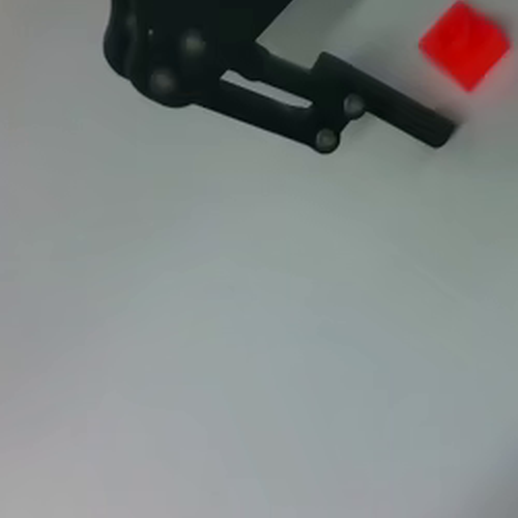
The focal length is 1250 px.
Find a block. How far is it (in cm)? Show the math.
Position in the image: (467, 44)
Edges: (438, 20), (495, 69)
Size in pixels = sqrt((495 - 438)**2 + (69 - 20)**2) = 75 px
True size ~ 1.8 cm
Depth = focal length * true size / size in pixels = 1250 * 1.8 / 75 = 30.0 cm
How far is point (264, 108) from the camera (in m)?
0.256
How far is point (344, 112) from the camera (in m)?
0.273
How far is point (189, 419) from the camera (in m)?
0.307
